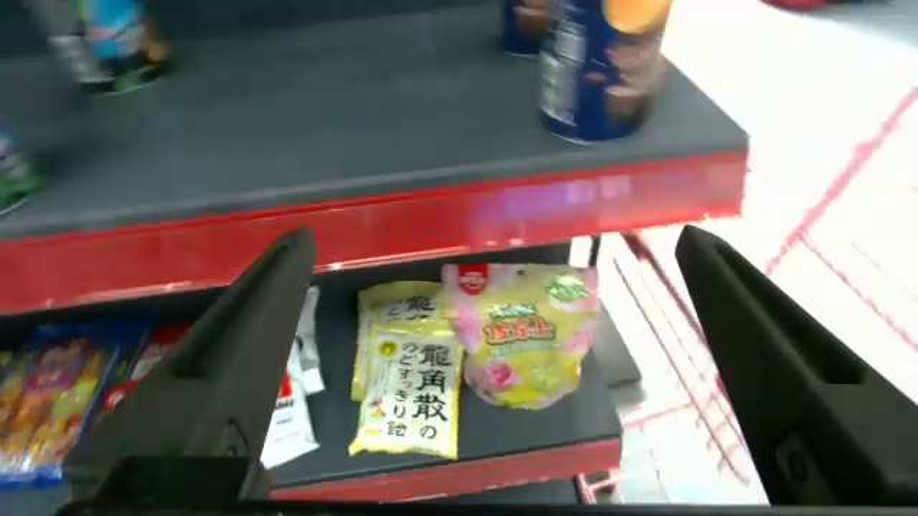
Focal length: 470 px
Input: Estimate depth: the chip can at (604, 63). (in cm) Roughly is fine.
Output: 25 centimetres.
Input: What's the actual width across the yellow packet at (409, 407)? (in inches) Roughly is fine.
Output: 5 inches.
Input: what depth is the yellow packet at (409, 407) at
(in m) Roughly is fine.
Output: 0.58 metres.
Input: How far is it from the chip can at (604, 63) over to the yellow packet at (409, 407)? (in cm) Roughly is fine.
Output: 46 centimetres.
